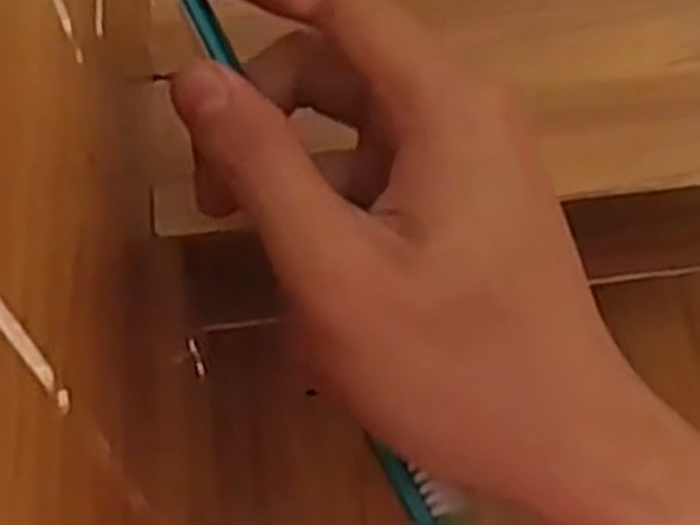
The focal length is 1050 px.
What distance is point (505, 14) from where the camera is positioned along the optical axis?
32.8cm

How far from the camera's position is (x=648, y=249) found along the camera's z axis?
366 millimetres

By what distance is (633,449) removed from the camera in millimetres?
227

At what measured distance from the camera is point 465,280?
0.218 meters

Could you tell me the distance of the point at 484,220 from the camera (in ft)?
0.719

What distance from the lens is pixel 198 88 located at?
24.0 centimetres

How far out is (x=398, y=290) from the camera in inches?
8.59

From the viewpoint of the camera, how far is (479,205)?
219 millimetres

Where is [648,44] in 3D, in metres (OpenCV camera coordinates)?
(0.096, -0.070, 0.324)

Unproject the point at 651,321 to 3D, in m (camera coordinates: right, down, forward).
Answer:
(0.122, 0.023, 0.414)

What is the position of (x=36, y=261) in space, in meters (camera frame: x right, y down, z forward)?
(-0.051, -0.001, 0.178)

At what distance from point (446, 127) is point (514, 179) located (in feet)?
0.061

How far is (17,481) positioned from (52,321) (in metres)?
0.035

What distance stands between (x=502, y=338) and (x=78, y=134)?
0.096 metres

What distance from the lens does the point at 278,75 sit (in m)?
0.259

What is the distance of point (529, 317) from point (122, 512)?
9.2cm
